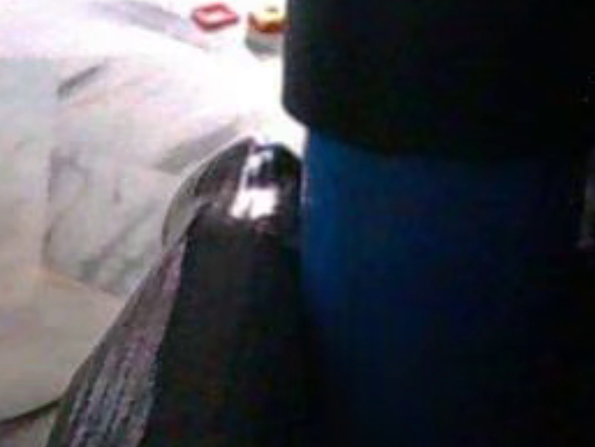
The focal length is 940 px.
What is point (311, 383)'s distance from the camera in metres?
0.072

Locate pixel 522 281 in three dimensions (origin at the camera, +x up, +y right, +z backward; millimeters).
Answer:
(-4, 15, -64)

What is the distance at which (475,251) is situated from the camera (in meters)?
0.062

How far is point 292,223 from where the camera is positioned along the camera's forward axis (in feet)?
0.251

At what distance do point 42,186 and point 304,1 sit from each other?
127.1 cm

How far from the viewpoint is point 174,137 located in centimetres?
136.4

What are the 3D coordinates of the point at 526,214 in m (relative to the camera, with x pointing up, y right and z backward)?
(0.001, 0.015, -0.062)

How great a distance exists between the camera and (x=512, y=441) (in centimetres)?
7.1

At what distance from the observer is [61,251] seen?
119.5 centimetres

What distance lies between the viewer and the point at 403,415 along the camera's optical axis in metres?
0.069

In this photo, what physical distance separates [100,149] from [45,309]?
30.6 centimetres

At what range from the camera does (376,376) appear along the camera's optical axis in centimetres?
6.8

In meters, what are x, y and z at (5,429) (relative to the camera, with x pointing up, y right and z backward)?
(-0.208, -0.297, -0.993)

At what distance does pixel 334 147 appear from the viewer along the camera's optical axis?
6.3cm
